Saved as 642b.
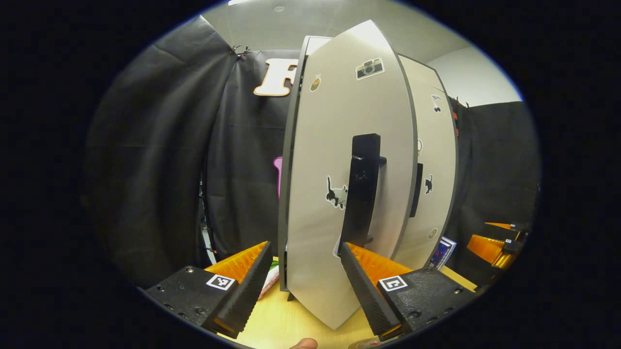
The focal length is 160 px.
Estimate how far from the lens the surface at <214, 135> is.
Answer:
About 60.4 cm.
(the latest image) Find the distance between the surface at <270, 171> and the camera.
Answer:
About 71.9 cm.
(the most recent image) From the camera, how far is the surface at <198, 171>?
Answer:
About 54.9 cm.
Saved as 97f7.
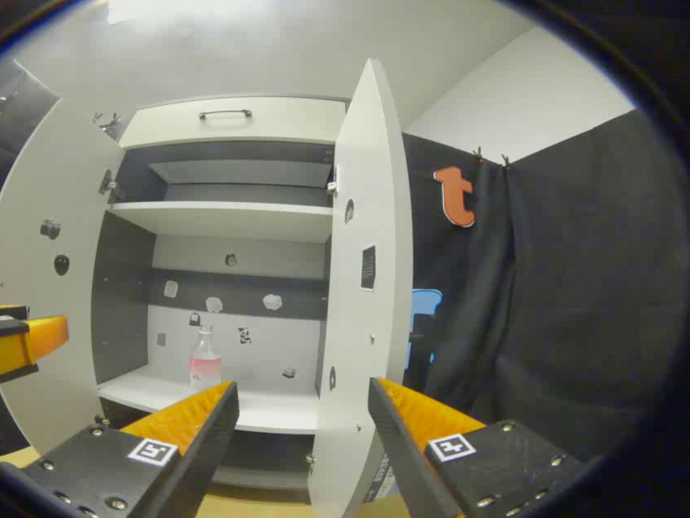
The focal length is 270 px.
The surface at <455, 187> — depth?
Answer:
About 89.2 cm.
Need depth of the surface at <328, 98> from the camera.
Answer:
About 50.9 cm.
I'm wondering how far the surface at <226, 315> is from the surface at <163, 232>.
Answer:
About 32.2 cm.
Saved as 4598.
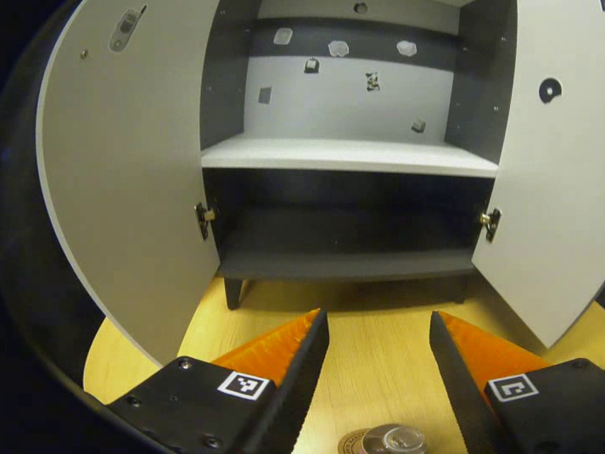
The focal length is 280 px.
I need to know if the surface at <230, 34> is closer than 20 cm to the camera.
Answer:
No.
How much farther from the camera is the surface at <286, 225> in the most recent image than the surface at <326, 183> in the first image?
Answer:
26.2 cm.
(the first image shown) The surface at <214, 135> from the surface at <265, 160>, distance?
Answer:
About 28.9 cm.
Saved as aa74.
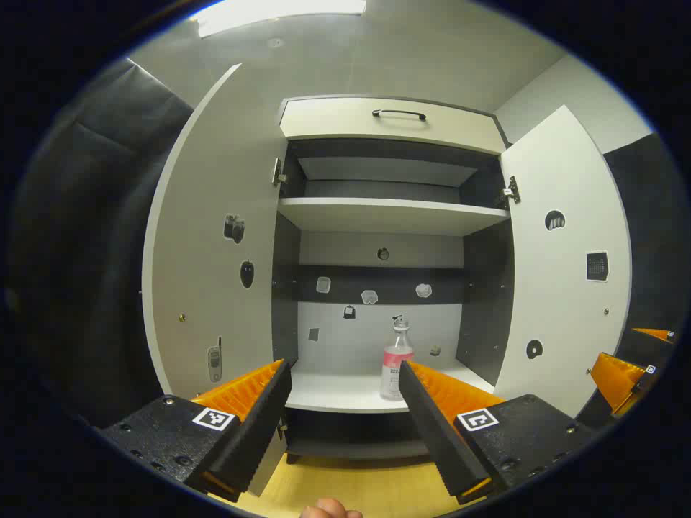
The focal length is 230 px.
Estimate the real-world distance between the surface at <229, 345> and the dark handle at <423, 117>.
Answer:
About 56.8 cm.
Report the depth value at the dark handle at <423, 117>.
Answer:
About 38.1 cm.
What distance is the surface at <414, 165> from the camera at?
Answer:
About 52.1 cm.
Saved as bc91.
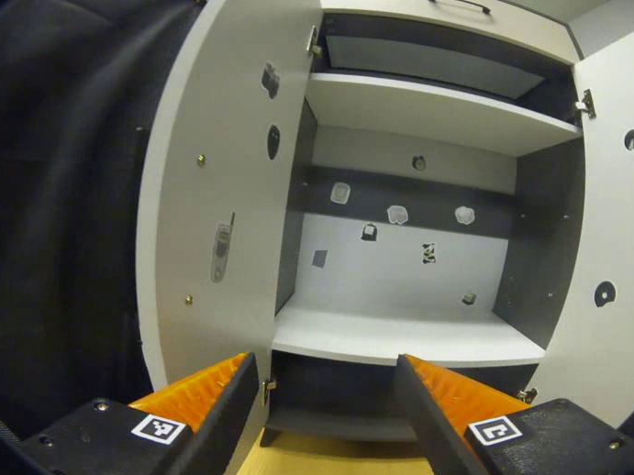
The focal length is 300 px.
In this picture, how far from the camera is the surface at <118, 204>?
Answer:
About 59.5 cm.
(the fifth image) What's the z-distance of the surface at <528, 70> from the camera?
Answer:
About 37.7 cm.
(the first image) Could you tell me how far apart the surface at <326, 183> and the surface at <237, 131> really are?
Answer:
About 62.3 cm.
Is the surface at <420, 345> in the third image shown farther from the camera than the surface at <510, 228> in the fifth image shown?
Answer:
No.
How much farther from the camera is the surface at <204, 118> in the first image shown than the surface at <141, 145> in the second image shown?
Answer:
13.8 cm.
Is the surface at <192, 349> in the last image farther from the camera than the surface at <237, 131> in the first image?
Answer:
No.
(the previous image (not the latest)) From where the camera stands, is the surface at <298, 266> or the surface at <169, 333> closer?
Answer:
The surface at <169, 333>.
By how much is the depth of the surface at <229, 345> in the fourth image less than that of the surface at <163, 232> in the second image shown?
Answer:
36.8 cm.
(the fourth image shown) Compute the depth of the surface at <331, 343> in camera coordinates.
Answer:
About 61.4 cm.
